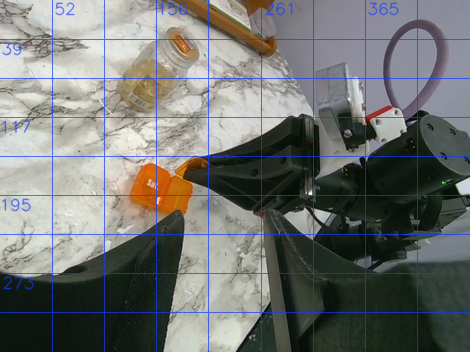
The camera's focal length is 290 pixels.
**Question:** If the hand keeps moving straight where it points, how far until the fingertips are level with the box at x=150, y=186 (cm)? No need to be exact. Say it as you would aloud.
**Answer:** Ten centimetres.

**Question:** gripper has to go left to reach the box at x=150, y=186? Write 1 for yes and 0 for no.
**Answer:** 1

